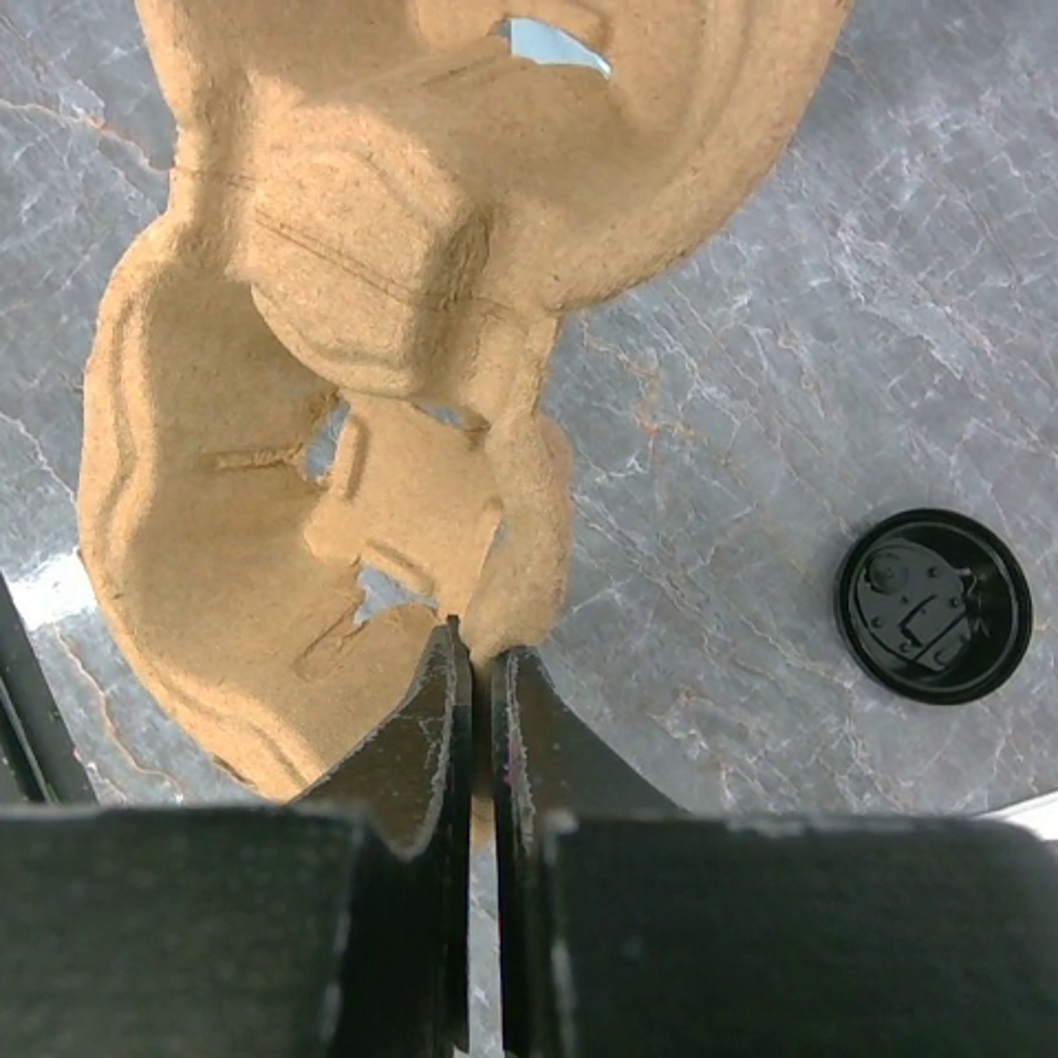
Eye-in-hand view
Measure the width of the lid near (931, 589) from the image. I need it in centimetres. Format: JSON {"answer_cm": 8.8}
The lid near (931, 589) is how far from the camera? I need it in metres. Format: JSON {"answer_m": 0.409}
